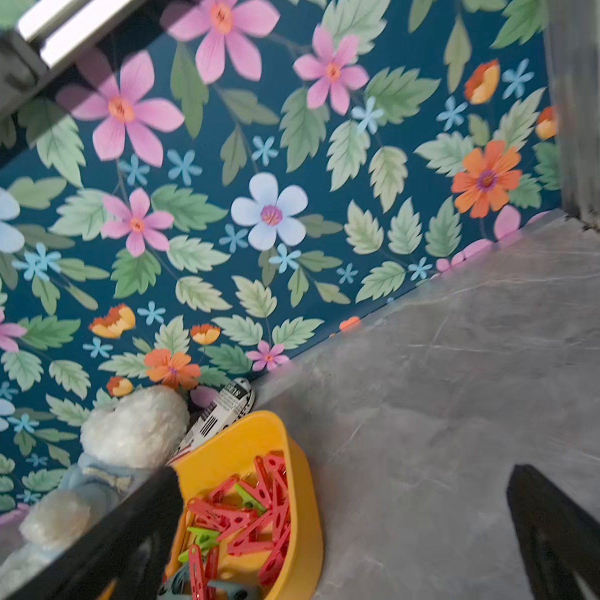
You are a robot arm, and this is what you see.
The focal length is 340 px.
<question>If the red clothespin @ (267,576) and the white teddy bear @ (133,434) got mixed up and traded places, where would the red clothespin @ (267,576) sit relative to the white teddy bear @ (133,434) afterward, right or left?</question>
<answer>Left</answer>
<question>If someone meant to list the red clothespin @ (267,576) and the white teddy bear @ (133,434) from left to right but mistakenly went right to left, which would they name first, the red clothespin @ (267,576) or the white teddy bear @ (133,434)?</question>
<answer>The red clothespin</answer>
